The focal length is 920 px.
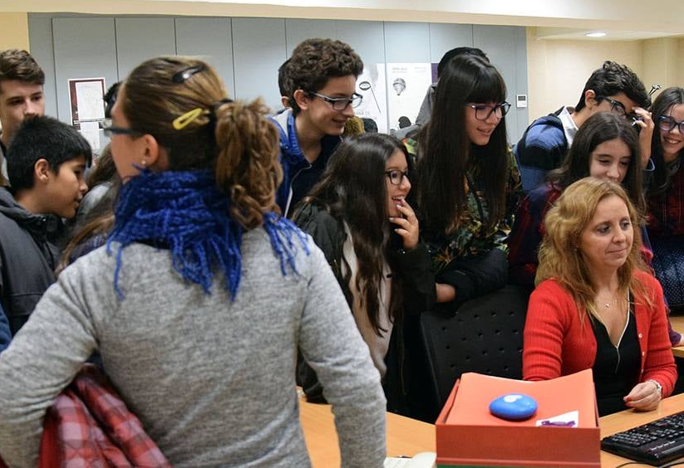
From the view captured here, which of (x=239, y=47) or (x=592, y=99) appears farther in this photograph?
(x=239, y=47)

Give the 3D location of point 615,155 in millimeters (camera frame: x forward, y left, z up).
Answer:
(2864, -851, 244)

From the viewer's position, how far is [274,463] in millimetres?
1311

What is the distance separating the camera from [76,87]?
6.72 meters

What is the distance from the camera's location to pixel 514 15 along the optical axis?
630 cm

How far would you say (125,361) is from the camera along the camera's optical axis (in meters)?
1.24

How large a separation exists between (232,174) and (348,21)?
283 inches

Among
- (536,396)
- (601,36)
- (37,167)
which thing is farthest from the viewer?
(601,36)

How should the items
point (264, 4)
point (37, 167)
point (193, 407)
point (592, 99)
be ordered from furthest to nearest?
point (264, 4), point (592, 99), point (37, 167), point (193, 407)

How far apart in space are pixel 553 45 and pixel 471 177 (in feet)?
27.1

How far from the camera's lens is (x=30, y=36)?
6.56m

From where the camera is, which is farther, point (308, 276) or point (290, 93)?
point (290, 93)

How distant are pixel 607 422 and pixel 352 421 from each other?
3.23 feet

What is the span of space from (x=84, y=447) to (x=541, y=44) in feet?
32.3

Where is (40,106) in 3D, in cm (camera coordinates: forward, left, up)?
(285, 94, 39)

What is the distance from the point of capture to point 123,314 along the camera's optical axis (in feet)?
3.96

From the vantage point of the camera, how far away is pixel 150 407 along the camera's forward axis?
49.7 inches

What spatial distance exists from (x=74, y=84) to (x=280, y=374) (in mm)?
5866

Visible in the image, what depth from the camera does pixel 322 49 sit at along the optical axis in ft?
8.62

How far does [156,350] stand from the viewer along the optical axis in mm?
1224

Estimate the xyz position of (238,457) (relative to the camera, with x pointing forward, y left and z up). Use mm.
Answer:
(1286, 146, -317)

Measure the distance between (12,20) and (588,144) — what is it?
500 centimetres

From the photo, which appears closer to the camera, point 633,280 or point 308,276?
point 308,276
